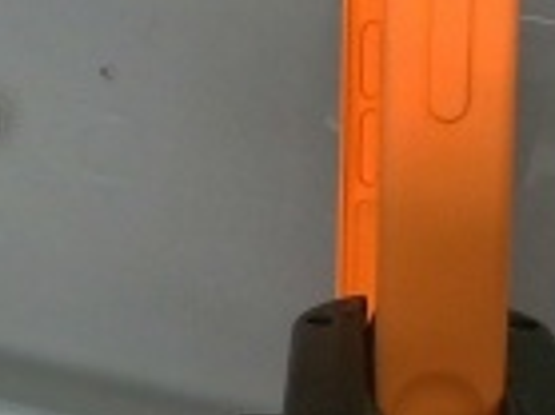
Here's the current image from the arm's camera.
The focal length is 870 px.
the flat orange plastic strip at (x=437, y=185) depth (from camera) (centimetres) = 7.1
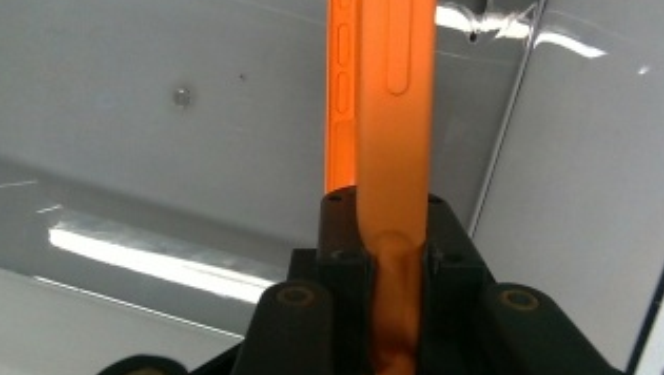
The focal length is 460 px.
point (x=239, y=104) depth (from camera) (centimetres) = 16.3
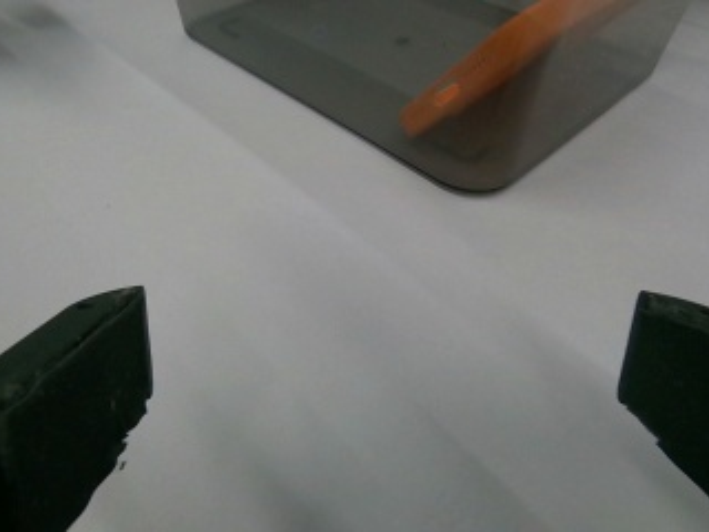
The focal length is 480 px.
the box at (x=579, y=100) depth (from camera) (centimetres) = 19.4
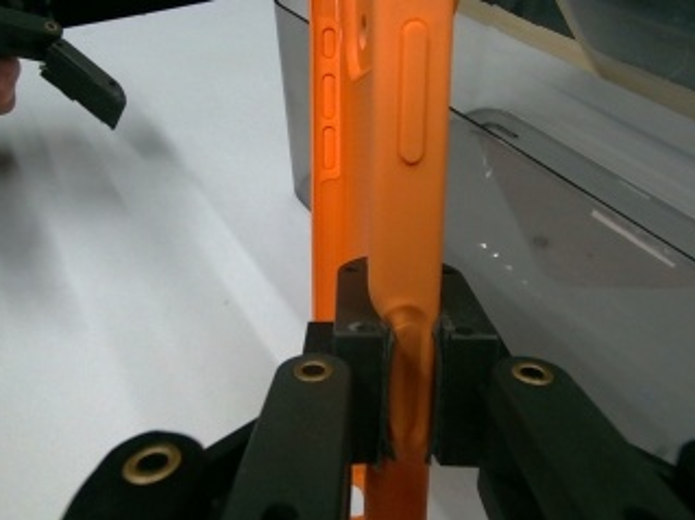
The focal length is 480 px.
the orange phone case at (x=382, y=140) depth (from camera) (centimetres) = 6.9
